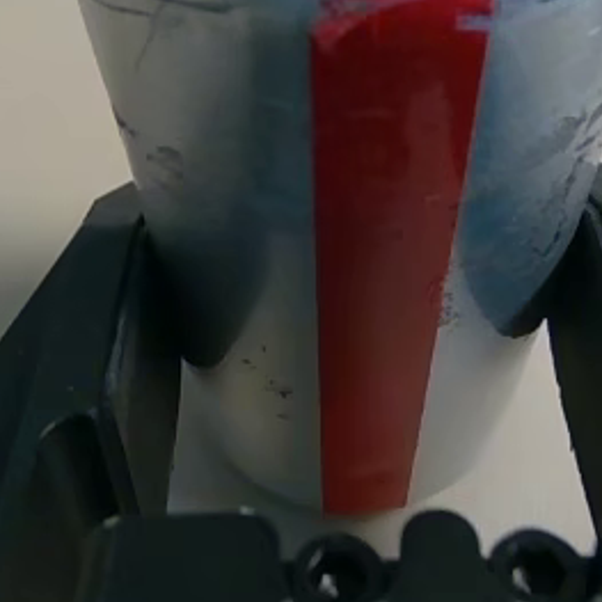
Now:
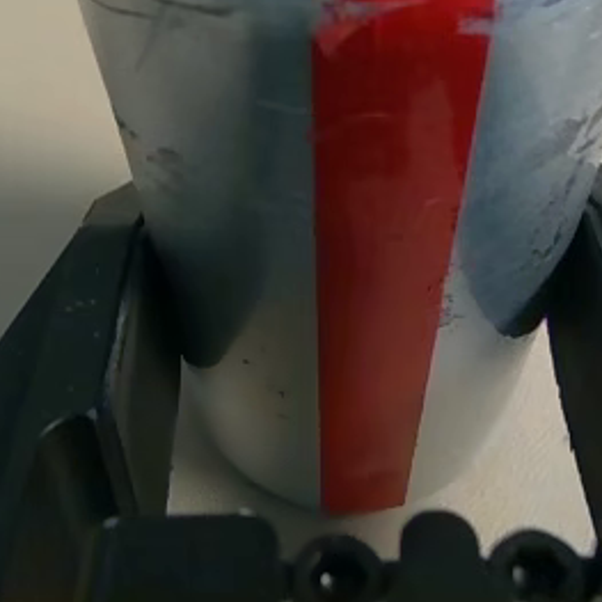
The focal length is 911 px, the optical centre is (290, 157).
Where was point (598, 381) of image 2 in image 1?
on the gripper
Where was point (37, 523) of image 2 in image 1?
on the gripper
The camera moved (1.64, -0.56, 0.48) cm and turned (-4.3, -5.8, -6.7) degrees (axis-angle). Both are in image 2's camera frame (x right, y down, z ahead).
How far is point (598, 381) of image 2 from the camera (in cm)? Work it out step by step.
Match in image 1: it moves with the camera, so can't triangulate
Depth ≈ 9.7 cm
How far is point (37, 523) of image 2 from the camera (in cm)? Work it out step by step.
Match in image 1: it moves with the camera, so can't triangulate
Depth ≈ 7.6 cm
